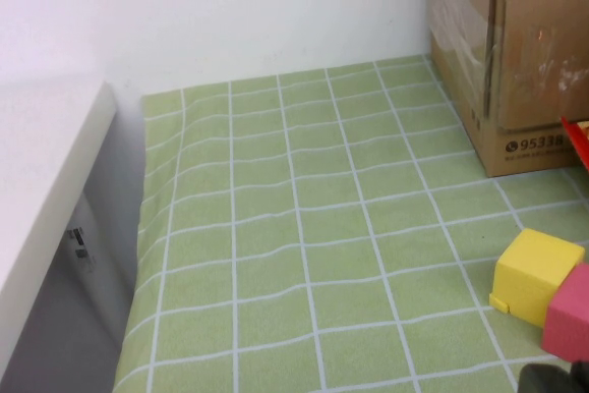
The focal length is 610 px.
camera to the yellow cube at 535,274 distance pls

Maybe 334mm.

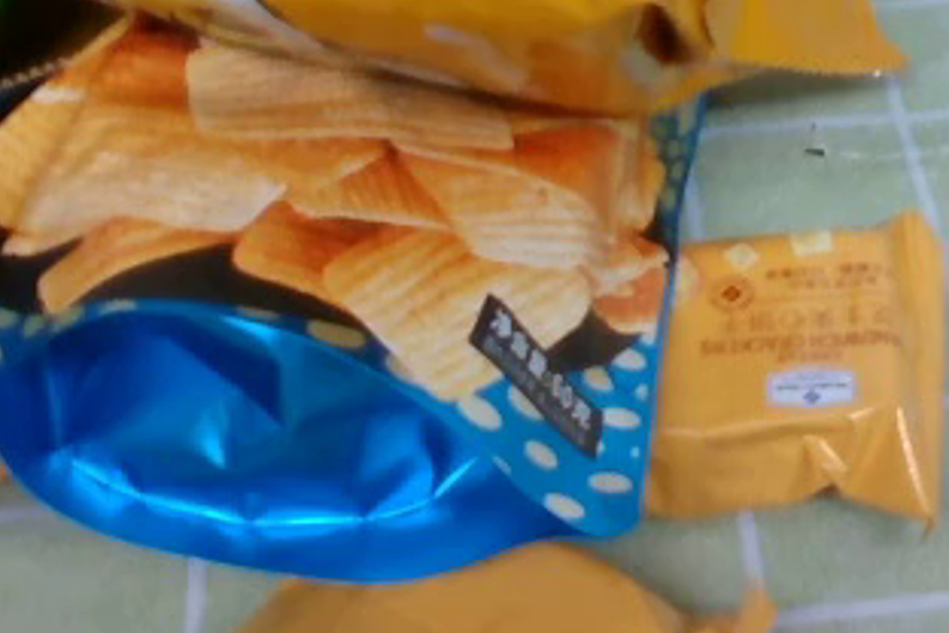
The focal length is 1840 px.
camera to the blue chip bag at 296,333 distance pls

Maybe 259mm.

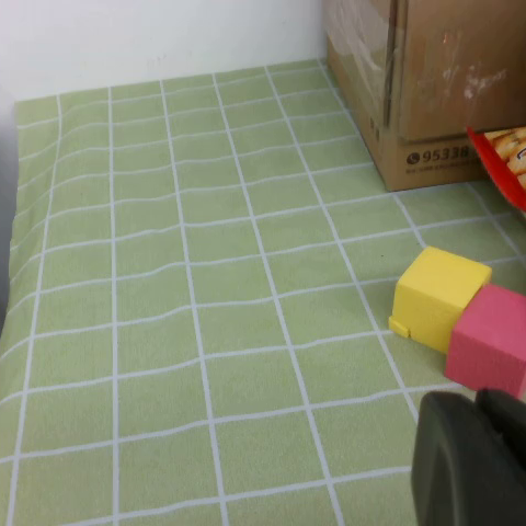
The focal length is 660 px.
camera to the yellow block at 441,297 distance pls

Maybe 334mm.

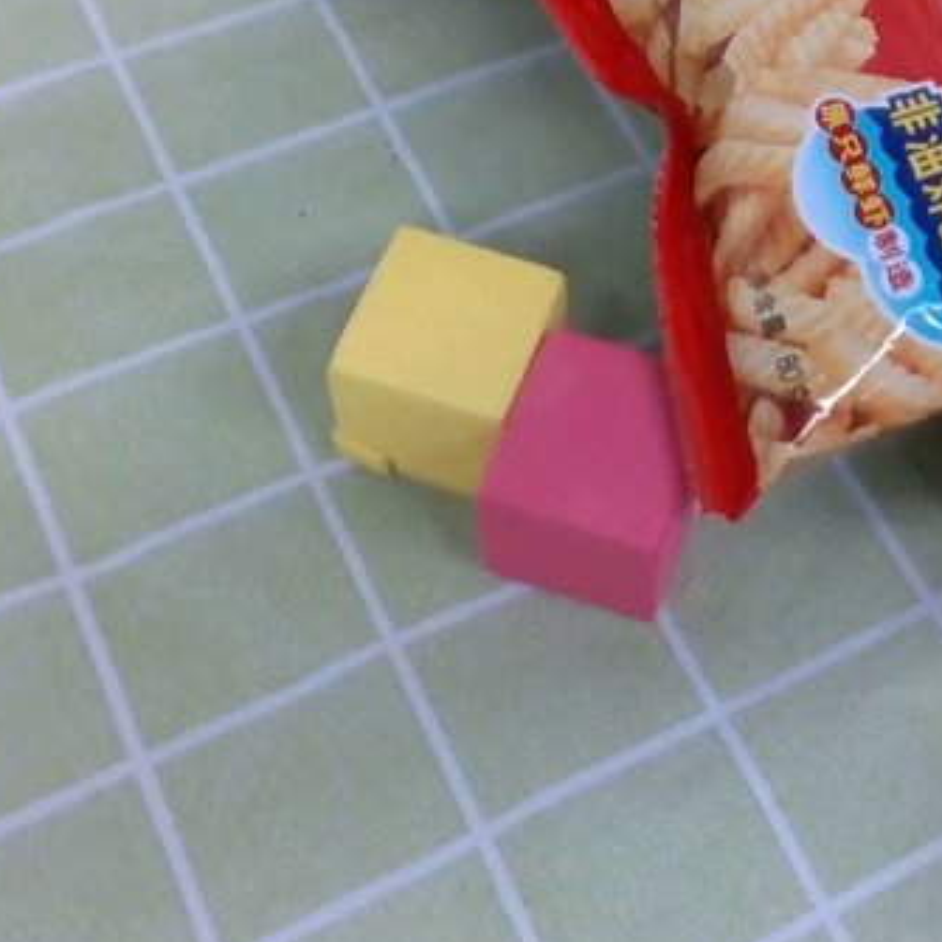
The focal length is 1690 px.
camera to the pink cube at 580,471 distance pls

Maybe 312mm.

